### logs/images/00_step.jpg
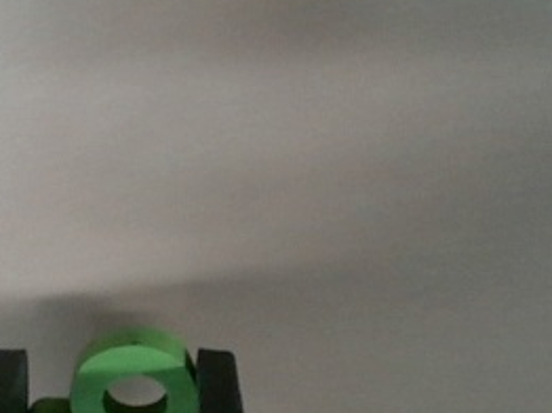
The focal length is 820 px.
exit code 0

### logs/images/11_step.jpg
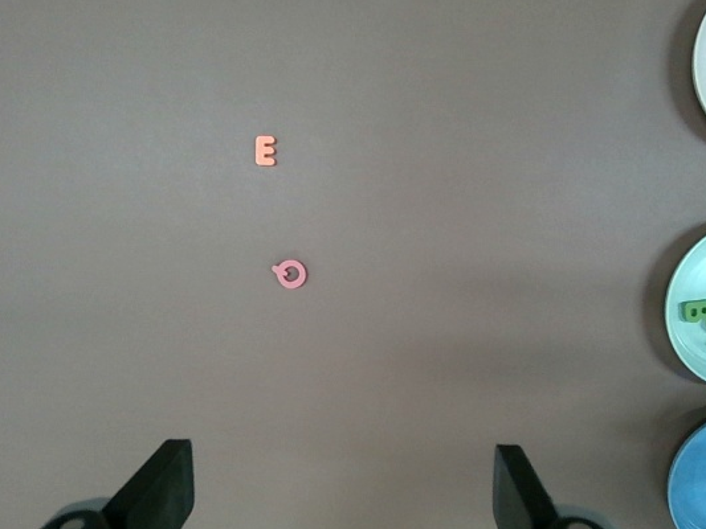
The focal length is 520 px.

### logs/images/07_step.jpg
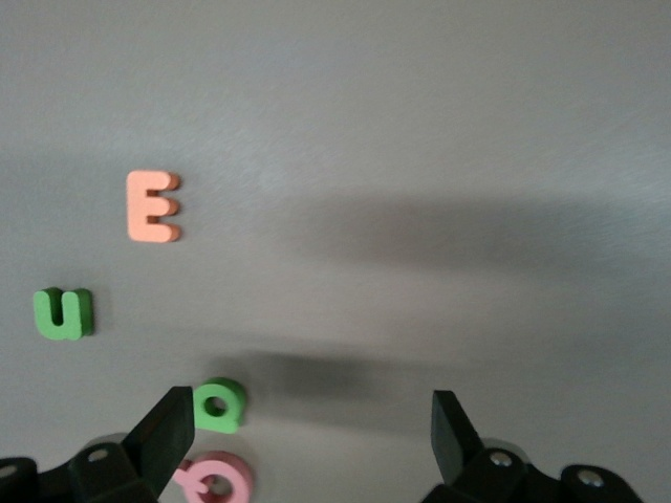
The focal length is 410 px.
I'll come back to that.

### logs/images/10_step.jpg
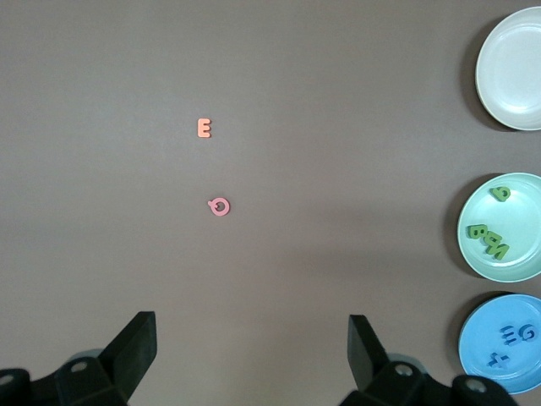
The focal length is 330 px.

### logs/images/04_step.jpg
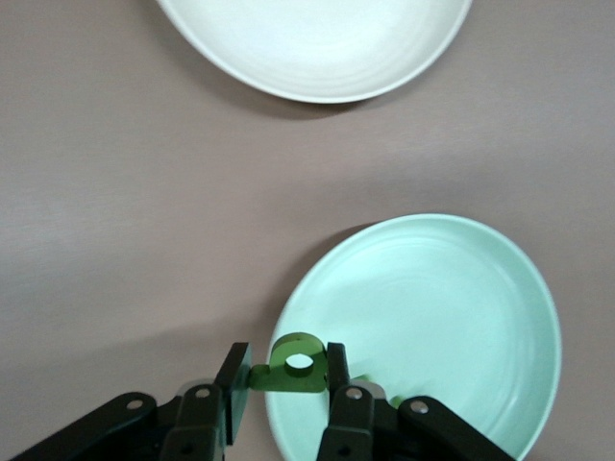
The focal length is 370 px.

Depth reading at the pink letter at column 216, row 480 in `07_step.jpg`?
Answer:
It's roughly 20.5 centimeters from the lens.
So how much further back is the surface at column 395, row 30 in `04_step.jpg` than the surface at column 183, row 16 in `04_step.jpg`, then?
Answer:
About 4.5 centimeters.
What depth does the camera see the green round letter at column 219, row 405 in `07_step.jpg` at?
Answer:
The camera is 19.9 centimeters from the green round letter at column 219, row 405 in `07_step.jpg`.
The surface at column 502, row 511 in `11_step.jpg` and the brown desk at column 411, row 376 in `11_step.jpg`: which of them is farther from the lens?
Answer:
It would be the brown desk at column 411, row 376 in `11_step.jpg`.
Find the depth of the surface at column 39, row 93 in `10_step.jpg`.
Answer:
Estimated at 56.2 centimeters.
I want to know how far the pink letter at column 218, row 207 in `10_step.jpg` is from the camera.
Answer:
Approximately 58.9 centimeters.
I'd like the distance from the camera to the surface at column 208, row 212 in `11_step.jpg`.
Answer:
Looks like 58.8 centimeters.
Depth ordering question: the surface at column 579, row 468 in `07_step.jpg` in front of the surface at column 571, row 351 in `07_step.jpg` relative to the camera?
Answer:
Yes.
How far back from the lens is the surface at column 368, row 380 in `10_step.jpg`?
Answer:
Roughly 11.7 centimeters.
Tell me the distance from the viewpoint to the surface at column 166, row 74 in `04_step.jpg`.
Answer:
Roughly 22.1 centimeters.
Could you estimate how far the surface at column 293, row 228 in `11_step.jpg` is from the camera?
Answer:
58.6 centimeters.
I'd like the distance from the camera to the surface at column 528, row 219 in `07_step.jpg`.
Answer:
Roughly 17.4 centimeters from the viewpoint.
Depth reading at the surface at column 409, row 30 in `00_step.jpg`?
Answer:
Approximately 17.1 centimeters.
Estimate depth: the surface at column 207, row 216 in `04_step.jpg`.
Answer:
It's 23.1 centimeters away.
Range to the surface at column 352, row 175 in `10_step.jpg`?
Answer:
58.5 centimeters or so.
